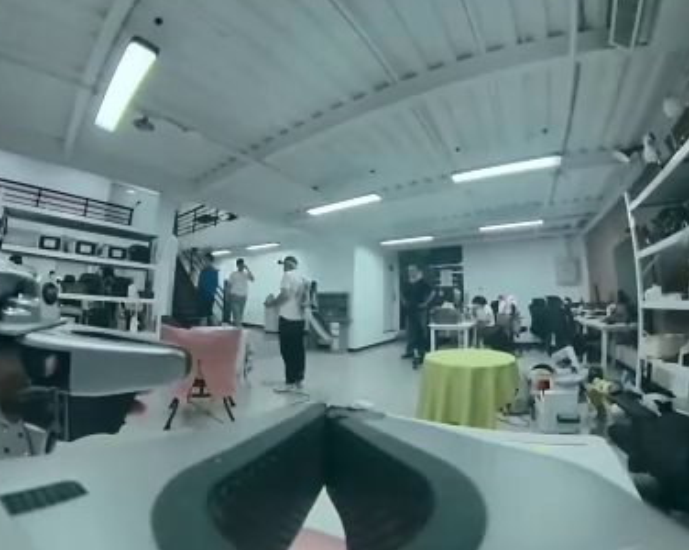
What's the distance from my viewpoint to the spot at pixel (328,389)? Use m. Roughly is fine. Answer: 3.31 m
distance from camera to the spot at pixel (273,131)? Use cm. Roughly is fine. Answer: 276 cm
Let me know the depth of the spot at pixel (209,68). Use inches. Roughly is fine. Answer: 70 in
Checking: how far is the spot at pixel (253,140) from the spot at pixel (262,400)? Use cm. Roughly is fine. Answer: 296 cm
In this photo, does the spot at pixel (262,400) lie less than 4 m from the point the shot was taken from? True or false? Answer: true
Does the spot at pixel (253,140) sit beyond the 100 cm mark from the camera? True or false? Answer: true
